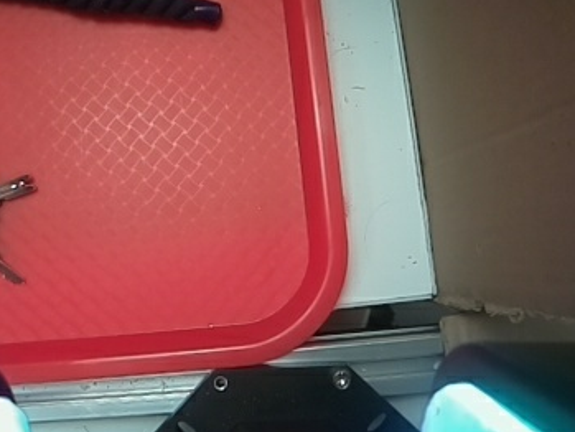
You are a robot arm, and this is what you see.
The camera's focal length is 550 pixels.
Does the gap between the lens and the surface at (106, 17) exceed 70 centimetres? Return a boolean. false
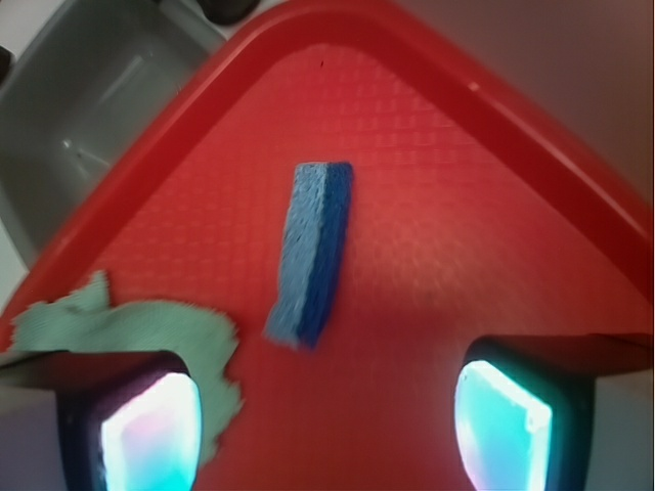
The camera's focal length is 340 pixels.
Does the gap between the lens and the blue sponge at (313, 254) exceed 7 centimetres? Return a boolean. true
